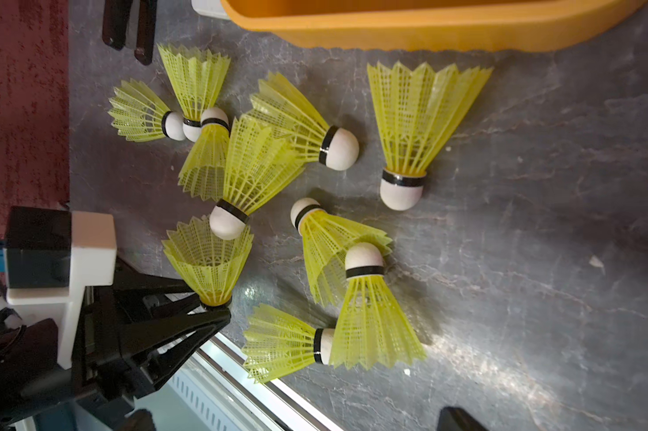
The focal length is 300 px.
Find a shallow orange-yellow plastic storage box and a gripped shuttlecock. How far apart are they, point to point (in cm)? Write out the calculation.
Shallow orange-yellow plastic storage box: at (369, 24), depth: about 14.6 cm
Gripped shuttlecock: at (422, 100), depth: about 15.0 cm
Gap across the image: about 4.3 cm
Depth gap = 15.0 - 14.6 = 0.4 cm
Straight-line distance = sqrt(gap across the image^2 + depth gap^2) = sqrt(4.3^2 + 0.4^2) = 4.3 cm
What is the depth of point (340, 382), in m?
0.259
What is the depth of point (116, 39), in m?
0.334
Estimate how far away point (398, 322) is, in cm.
18.8
